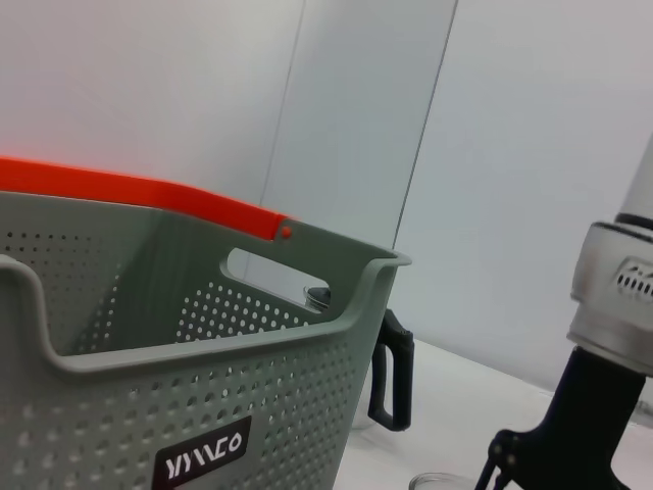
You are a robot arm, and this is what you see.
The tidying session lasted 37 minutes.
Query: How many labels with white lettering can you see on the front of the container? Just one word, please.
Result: One
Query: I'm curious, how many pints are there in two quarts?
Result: There are four pints in two quarts.
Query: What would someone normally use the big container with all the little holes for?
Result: It is normally used for storing or carrying things, such as laundry or household items.
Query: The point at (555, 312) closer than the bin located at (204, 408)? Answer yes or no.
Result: no
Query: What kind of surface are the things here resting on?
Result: They are resting on a smooth white surface.
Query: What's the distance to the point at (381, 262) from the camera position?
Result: 14.2 inches
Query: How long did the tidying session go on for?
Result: The tidying session lasted 37 minutes.
